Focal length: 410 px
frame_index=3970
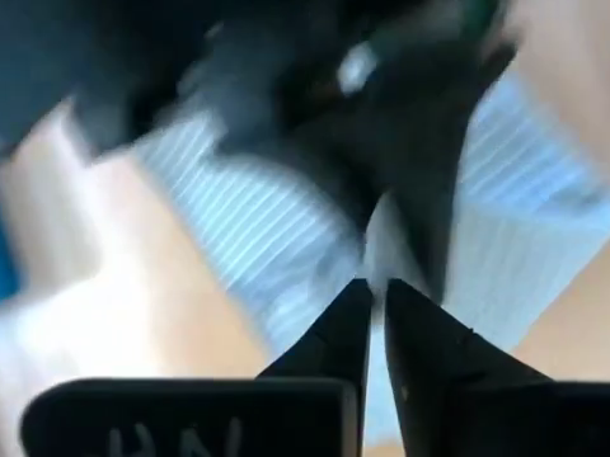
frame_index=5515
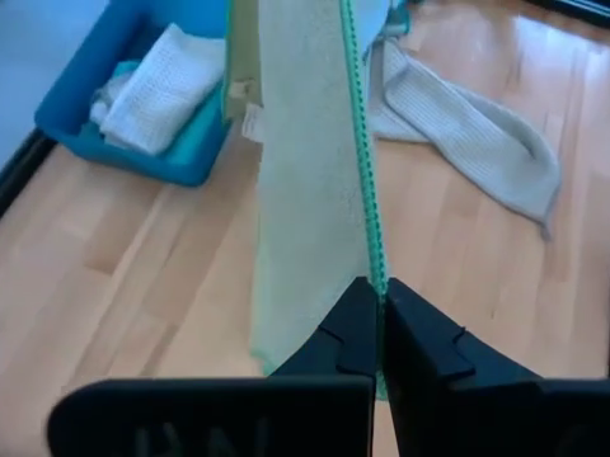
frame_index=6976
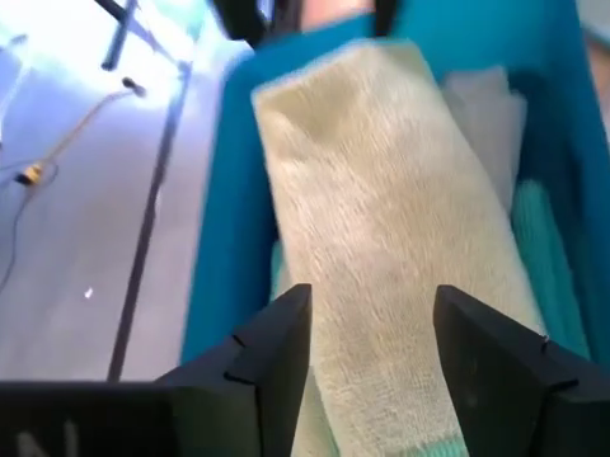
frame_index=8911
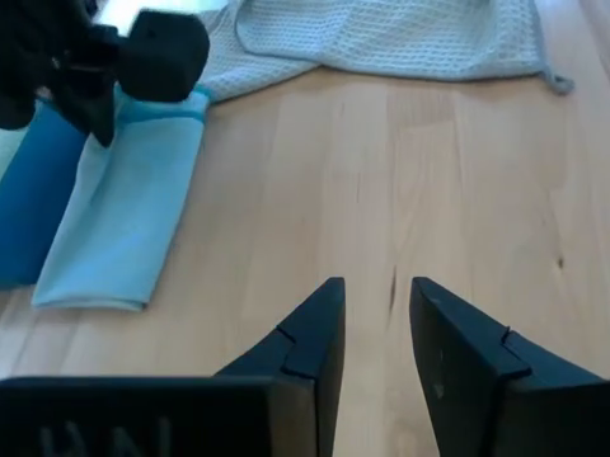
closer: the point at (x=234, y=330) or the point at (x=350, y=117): the point at (x=234, y=330)
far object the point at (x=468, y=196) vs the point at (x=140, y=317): the point at (x=140, y=317)
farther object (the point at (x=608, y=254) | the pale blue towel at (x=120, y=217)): the pale blue towel at (x=120, y=217)
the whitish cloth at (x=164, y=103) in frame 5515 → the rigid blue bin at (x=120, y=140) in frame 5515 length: 7.3cm
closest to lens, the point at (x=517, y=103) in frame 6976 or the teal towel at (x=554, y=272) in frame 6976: the teal towel at (x=554, y=272) in frame 6976
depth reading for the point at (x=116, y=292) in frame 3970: 34.8cm
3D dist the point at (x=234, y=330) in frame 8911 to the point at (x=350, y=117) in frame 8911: 17.7cm
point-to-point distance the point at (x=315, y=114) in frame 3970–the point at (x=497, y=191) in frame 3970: 11.1cm
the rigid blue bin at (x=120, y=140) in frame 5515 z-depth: 48.2cm
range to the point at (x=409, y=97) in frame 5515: 56.6cm
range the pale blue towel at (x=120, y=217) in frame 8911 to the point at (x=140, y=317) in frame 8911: 8.1cm
